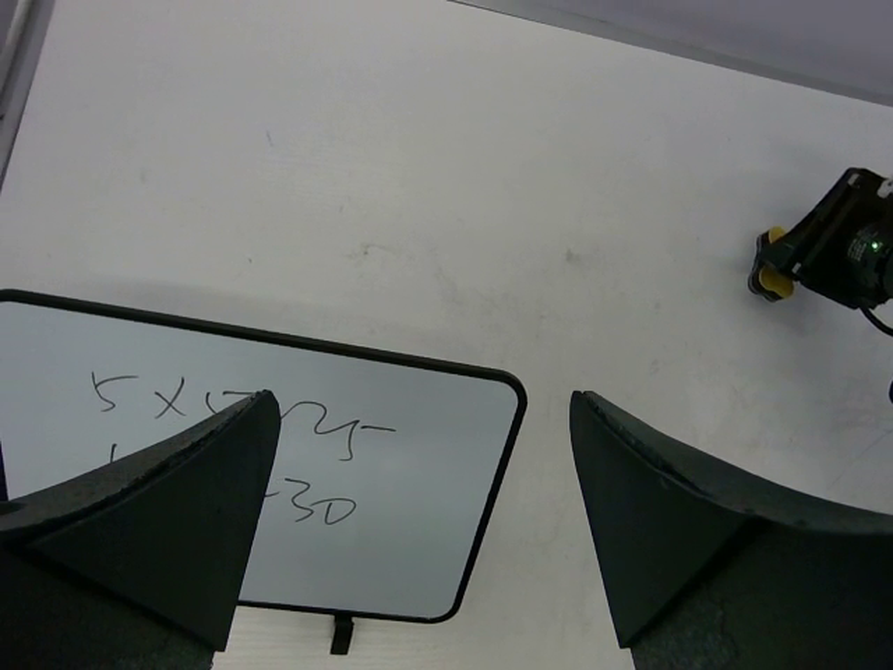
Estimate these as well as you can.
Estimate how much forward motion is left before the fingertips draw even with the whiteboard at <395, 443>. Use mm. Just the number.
80
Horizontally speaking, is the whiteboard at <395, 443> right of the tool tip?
no
